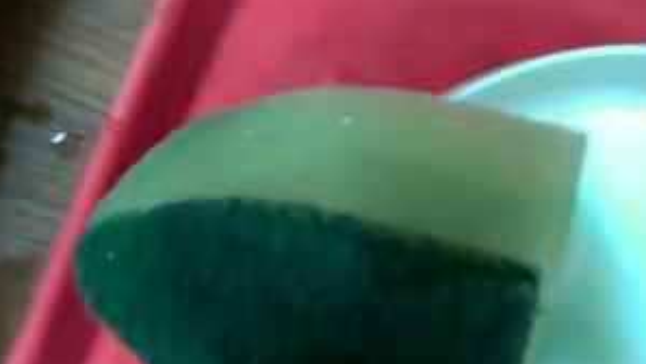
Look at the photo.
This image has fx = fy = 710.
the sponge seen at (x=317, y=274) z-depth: 3 in
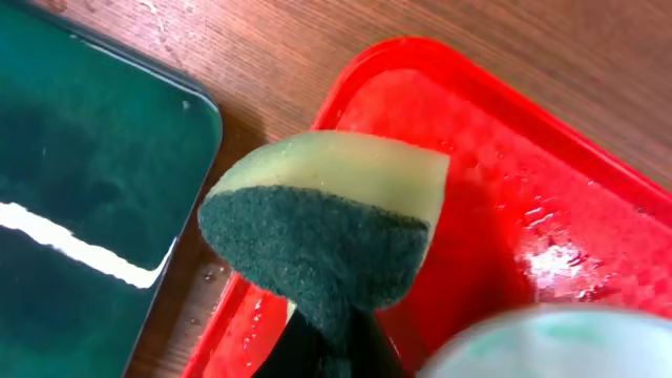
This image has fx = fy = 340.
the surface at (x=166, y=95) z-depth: 8 in
